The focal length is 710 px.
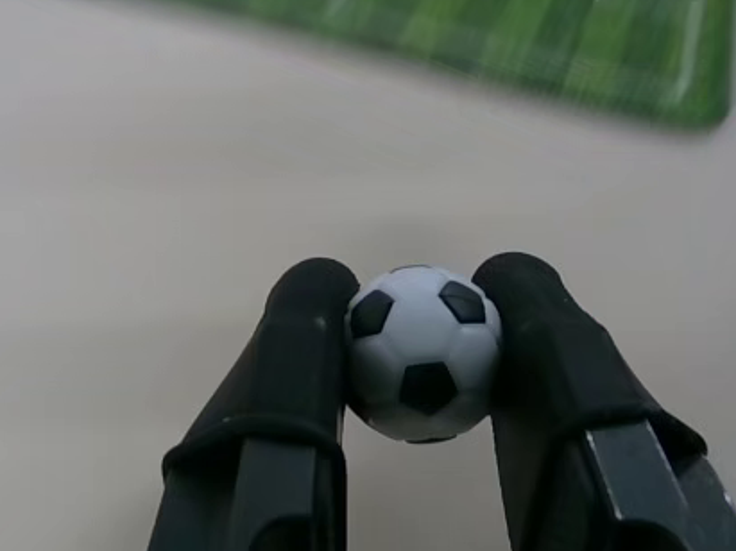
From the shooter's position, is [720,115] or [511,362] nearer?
[511,362]

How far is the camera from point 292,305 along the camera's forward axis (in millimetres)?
80

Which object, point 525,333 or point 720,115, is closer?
point 525,333

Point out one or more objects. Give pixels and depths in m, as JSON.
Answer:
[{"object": "soccer ball", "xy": [421, 351], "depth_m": 0.079}]

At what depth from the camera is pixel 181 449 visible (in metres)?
0.064

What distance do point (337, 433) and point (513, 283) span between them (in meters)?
0.032

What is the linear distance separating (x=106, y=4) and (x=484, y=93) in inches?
5.13

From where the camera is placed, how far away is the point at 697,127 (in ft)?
0.600

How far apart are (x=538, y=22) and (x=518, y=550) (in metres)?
0.185

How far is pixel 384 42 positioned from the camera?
0.212 meters

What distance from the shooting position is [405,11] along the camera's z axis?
224mm

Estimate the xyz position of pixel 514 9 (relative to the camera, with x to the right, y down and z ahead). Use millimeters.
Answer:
(47, -85, 224)

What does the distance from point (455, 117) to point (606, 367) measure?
128 mm

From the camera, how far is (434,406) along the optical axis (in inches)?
3.14

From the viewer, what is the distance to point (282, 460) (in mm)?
61

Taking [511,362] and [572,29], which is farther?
[572,29]

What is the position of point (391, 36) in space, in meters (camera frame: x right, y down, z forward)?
(0.007, -0.073, 0.214)

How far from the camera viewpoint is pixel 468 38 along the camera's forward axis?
213mm
